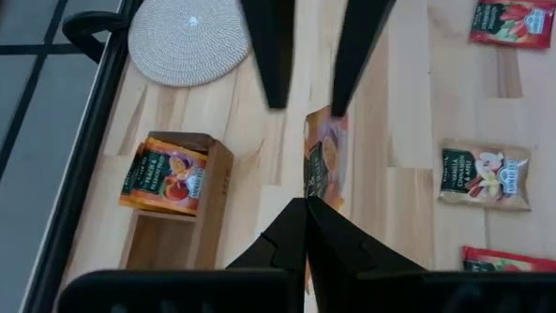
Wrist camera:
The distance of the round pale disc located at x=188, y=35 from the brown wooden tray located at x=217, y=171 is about 219 mm.
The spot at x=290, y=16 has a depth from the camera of 103 mm.
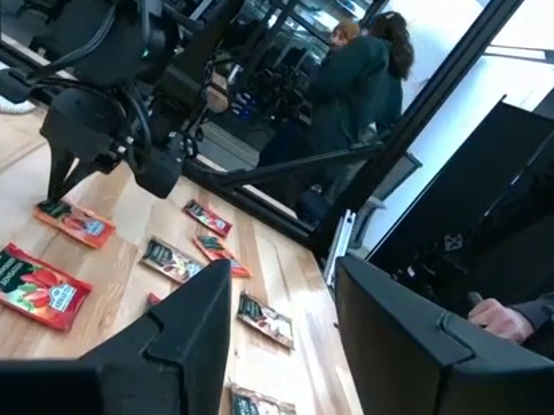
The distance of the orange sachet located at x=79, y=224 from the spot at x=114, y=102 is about 143 mm.
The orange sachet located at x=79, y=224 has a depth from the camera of 426 mm.
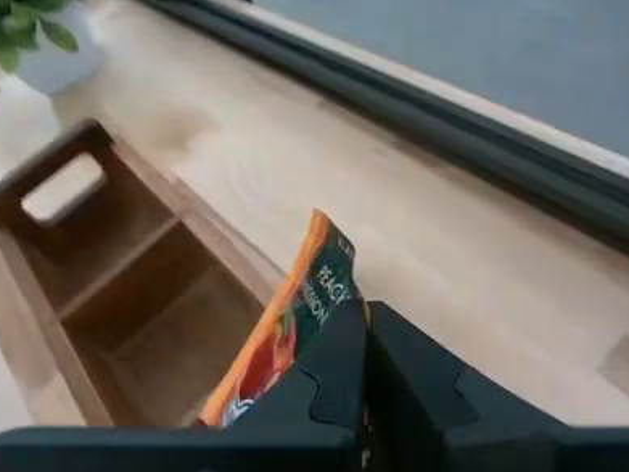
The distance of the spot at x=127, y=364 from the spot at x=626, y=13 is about 1779 mm.
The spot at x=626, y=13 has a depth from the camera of 1519 mm.
